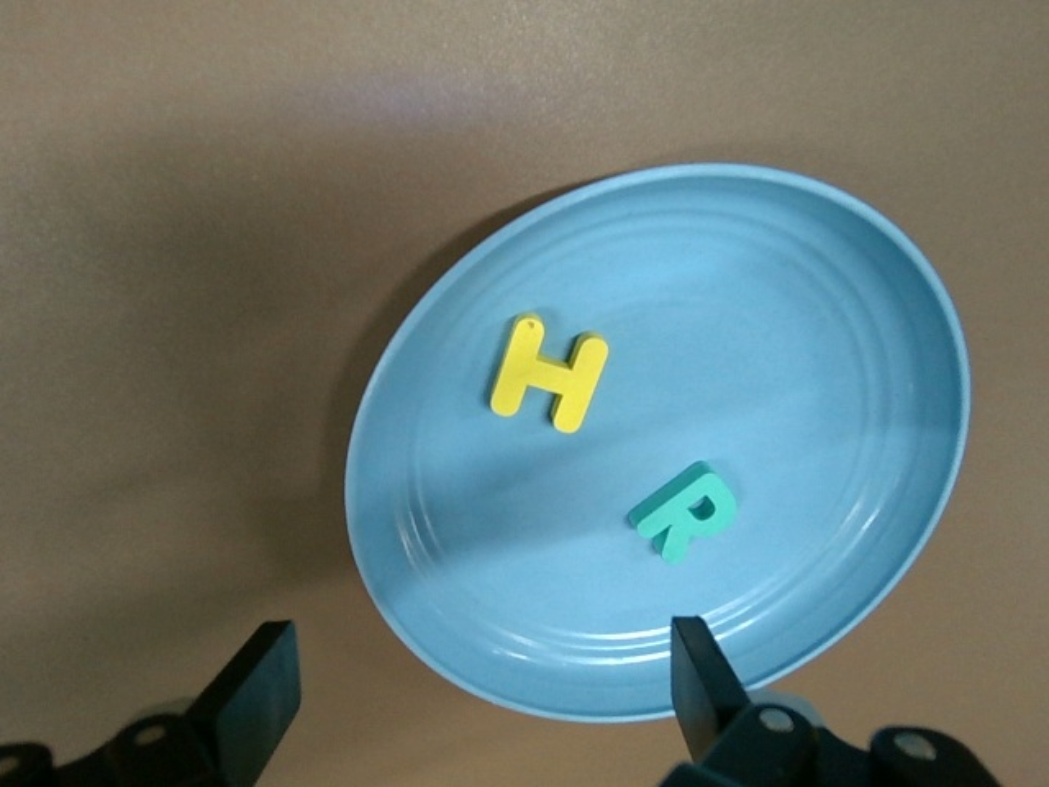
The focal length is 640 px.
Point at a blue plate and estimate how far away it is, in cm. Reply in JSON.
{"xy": [820, 263], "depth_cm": 18.9}
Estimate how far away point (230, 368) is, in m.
0.186
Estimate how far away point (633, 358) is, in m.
0.199
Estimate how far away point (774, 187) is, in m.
0.165
